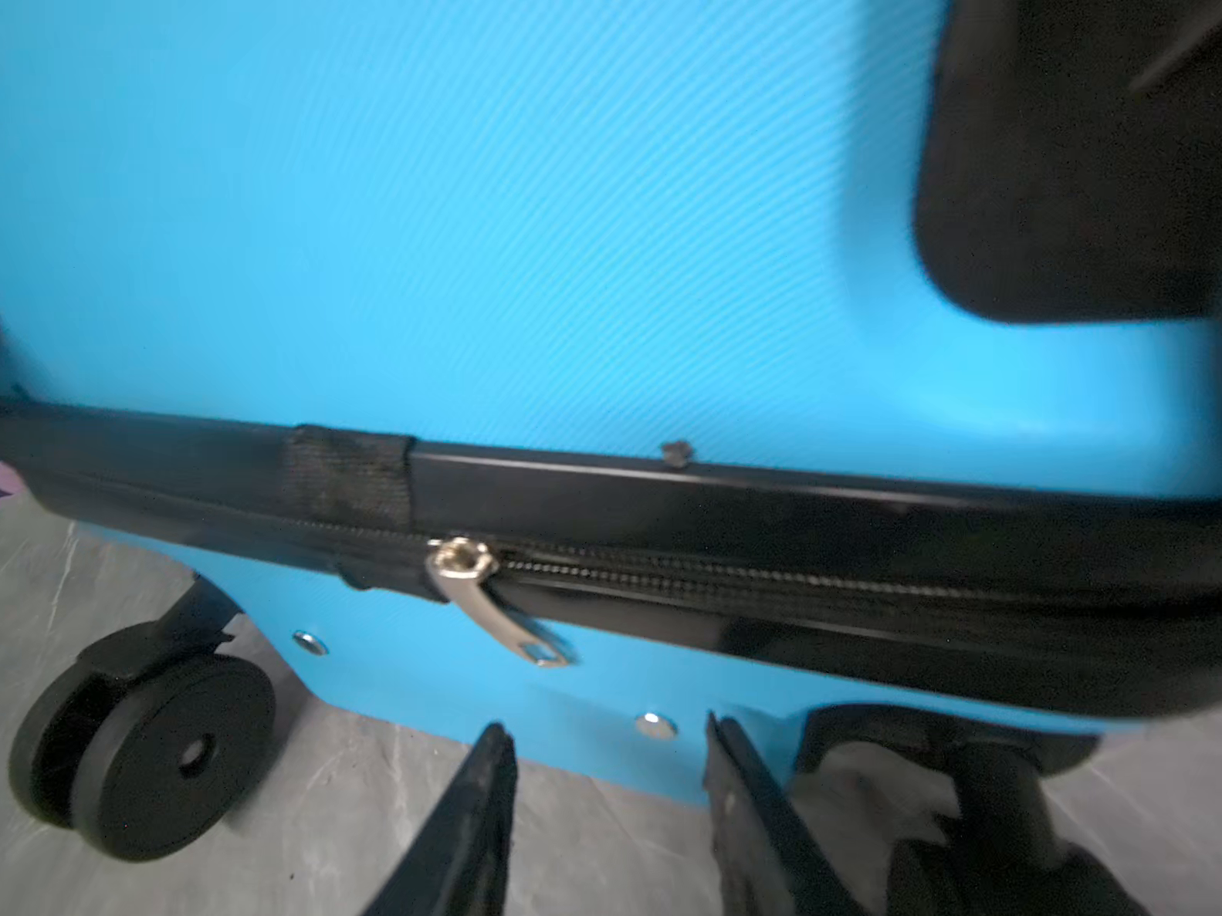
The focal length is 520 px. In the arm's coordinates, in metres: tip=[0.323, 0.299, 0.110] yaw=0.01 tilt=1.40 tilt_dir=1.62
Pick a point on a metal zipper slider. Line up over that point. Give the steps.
Metal zipper slider: at (462, 561)
Going straight down, the gripper lands at: (662, 911)
Offset right in the image ≈ -0.020 m
Offset up in the image ≈ 0.019 m
Image right, in the arm's axes = (cos(yaw), sin(yaw)) = (cos(0.01), sin(0.01)) = (1.000, 0.010)
Image up, in the arm's axes = (-sin(yaw), cos(yaw)) = (-0.010, 1.000)
Move = offset right * image right + offset up * image up = -0.020 * (1.000, 0.010) + 0.019 * (-0.010, 1.000) = (-0.020, 0.019) m
Target = tip + move = (0.323, 0.299) + (-0.020, 0.019) = (0.303, 0.318) m
Distance to move = sqrt((-0.020)^2 + 0.019^2) = 0.028 m
Already lined up (within 0.02 m)? 0.028 >= 0.02, so no
